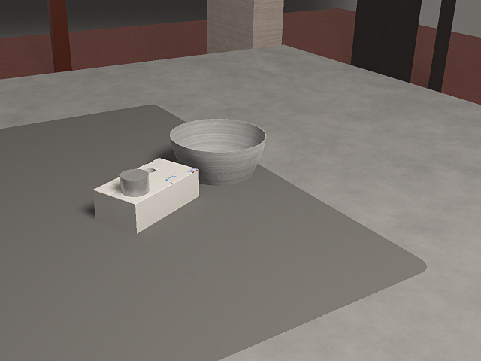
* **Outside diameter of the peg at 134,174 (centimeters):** 3
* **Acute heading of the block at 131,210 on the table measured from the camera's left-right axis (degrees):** 57
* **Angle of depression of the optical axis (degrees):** 25
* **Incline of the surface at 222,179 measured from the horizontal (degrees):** 68
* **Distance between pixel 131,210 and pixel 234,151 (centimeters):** 15
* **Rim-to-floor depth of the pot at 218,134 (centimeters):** 5
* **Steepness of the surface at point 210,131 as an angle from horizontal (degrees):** 75
